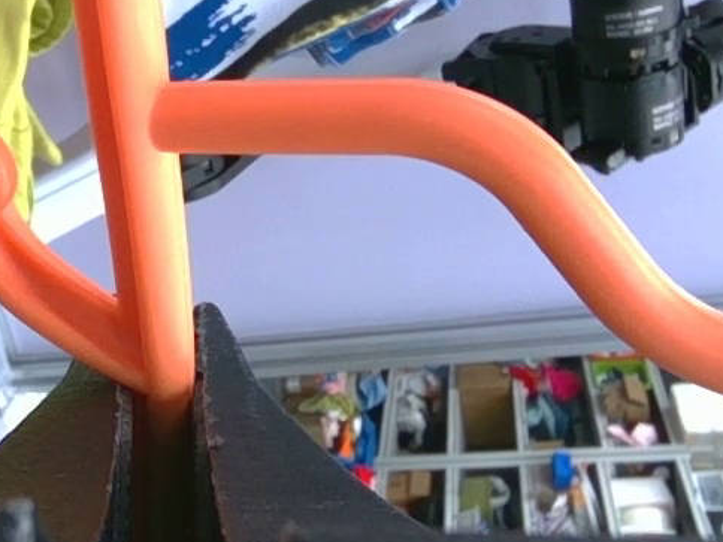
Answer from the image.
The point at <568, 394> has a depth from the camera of 593.3 cm.
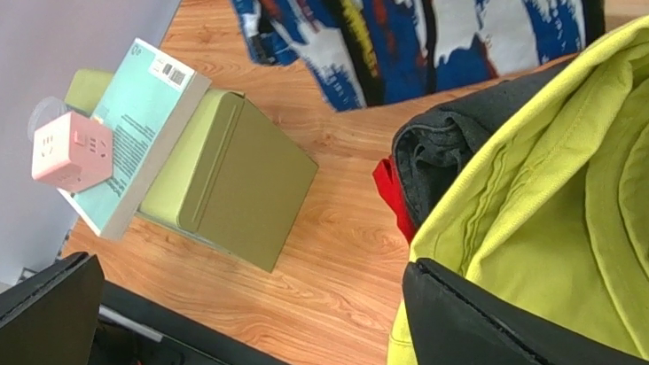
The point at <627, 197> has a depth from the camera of 30.3 cm.
